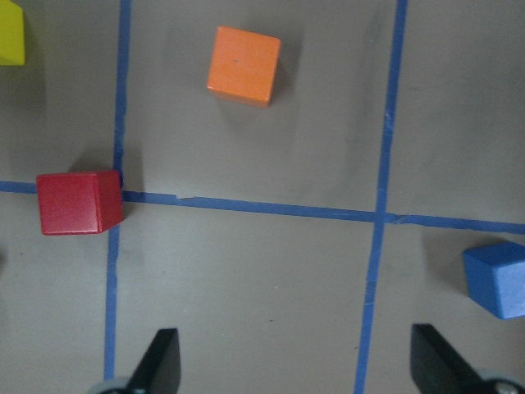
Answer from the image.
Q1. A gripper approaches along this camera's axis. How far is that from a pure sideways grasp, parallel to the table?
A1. 83°

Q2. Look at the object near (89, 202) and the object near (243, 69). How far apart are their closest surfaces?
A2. 10.5 cm

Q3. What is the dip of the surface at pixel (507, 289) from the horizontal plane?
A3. 19°

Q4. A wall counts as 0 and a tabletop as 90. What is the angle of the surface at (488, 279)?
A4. 13°

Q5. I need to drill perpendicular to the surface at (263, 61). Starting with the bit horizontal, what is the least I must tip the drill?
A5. 87°

